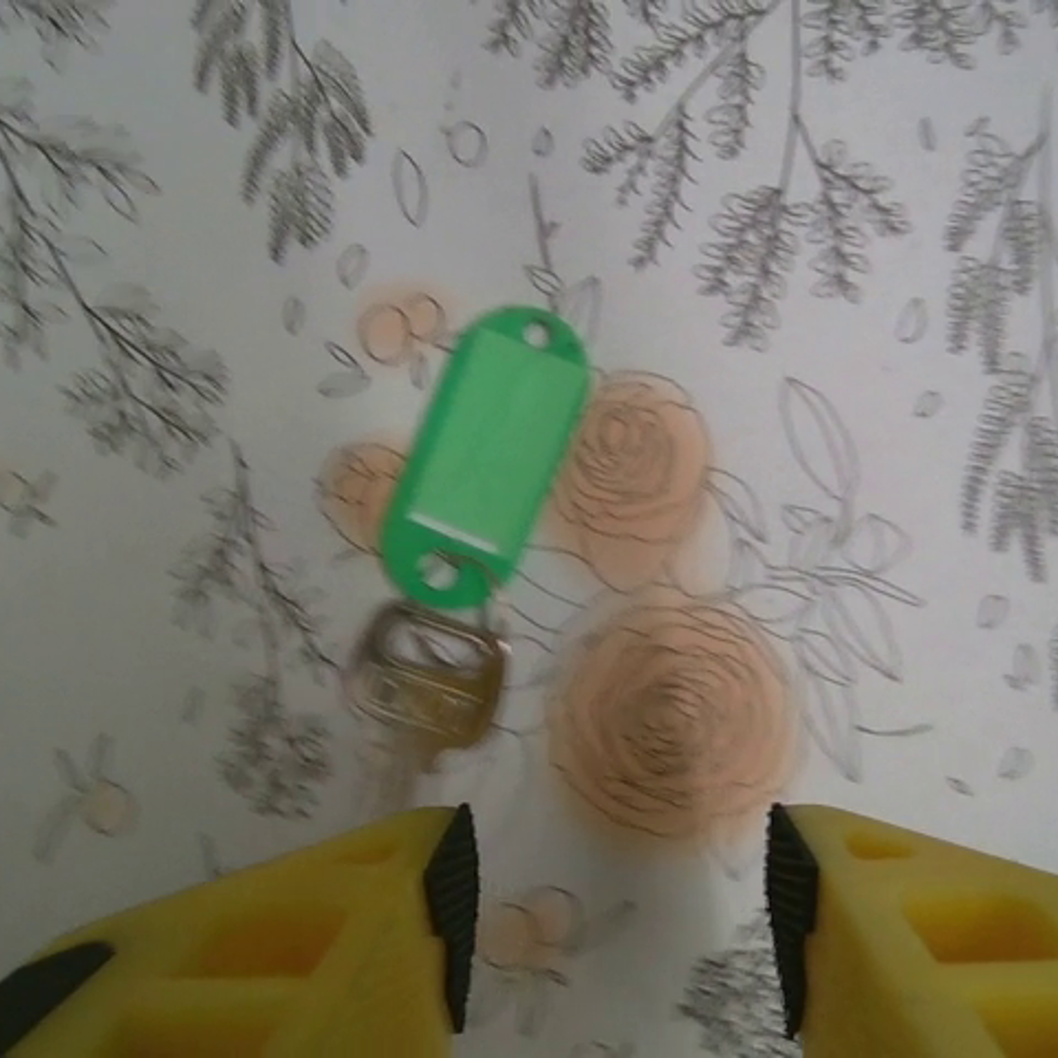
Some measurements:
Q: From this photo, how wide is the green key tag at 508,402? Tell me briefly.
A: Roughly 22 millimeters.
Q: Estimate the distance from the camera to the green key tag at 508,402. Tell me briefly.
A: Somewhere near 132 millimeters.
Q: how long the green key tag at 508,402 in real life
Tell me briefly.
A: close to 49 millimeters
